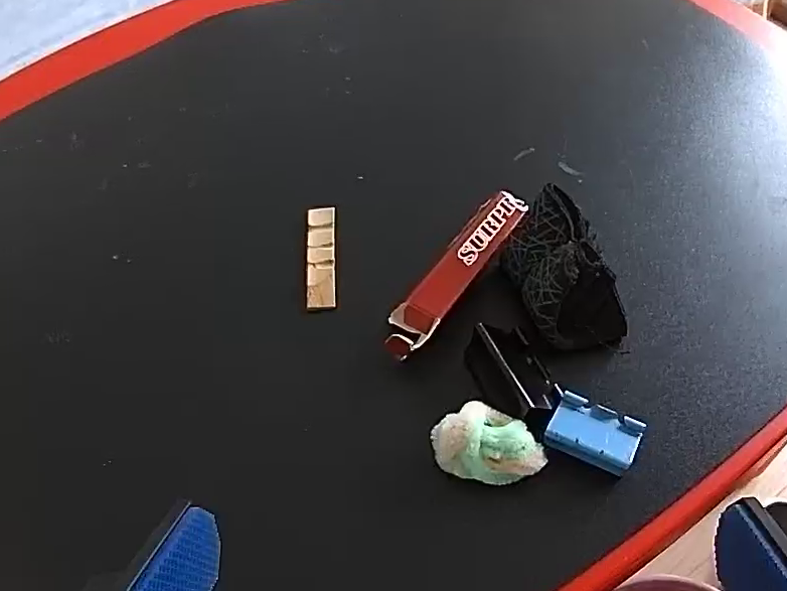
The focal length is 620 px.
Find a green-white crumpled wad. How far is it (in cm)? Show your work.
Position in the image: (488, 445)
Edge pixels: (436, 424), (537, 472)
Size in pixels = √((537 - 436)² + (472 - 424)²) = 112 px
Actual size ≈ 3.8 cm
Depth = focal length · actual size / size in pixels = 620 · 3.8 / 112 = 21.0 cm
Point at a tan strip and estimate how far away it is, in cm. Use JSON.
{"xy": [319, 260], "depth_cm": 26.1}
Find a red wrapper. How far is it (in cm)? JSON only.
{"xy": [454, 275], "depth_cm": 24.5}
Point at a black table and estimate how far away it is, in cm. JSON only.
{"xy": [157, 223], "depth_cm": 27.7}
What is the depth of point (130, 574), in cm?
8.2
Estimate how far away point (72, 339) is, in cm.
23.7
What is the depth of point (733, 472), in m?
0.216
